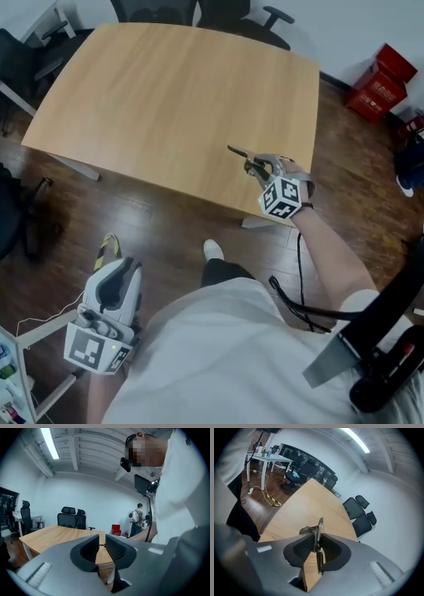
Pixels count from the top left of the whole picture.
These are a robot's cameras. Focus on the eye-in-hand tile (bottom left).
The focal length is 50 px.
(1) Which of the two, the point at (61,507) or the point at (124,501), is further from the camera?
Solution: the point at (124,501)
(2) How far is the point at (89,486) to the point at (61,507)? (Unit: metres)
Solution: approximately 1.01 m
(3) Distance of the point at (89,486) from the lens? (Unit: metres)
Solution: approximately 1.33 m
